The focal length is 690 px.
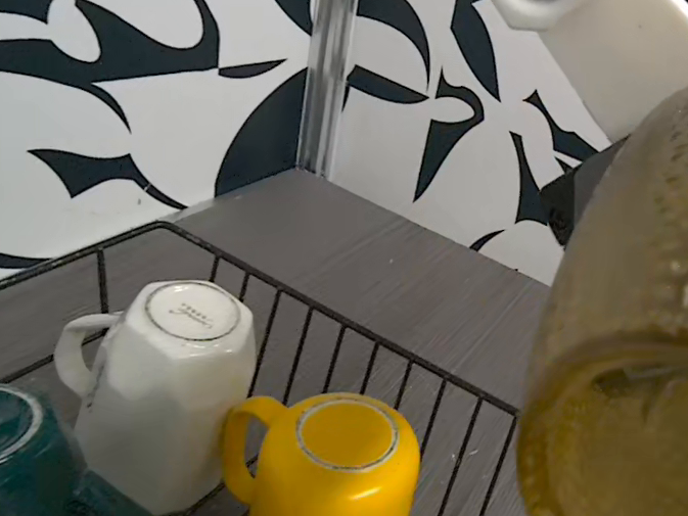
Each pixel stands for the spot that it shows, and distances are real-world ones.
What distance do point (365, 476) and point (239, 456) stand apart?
117mm

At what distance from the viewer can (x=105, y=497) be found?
36.3 cm

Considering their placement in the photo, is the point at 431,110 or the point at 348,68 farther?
the point at 348,68

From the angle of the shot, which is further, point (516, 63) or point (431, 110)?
point (431, 110)

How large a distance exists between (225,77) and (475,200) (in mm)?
311

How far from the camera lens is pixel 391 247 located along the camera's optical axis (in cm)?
80.0

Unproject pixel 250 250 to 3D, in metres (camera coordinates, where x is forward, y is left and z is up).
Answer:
(0.759, 0.081, 0.008)

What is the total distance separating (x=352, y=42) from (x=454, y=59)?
145mm

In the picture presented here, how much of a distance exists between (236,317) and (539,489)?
34.8 centimetres

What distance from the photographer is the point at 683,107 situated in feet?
0.36

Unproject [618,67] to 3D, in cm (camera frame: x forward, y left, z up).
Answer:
(19.3, -8.2, 5.5)

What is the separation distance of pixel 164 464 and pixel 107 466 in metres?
0.03

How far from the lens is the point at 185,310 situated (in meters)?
0.43

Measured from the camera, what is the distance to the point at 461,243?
2.981 ft

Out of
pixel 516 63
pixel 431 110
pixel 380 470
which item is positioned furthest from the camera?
pixel 431 110

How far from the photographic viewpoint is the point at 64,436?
356mm

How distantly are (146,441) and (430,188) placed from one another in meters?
0.56

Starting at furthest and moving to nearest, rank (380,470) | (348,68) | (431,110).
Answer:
(348,68) > (431,110) > (380,470)

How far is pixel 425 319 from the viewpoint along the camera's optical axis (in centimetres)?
69.4

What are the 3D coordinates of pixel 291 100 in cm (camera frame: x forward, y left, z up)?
(92.8, 5.4, 18.7)

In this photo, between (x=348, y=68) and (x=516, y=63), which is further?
(x=348, y=68)

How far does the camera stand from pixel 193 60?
785mm

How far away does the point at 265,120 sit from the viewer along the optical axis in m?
0.90
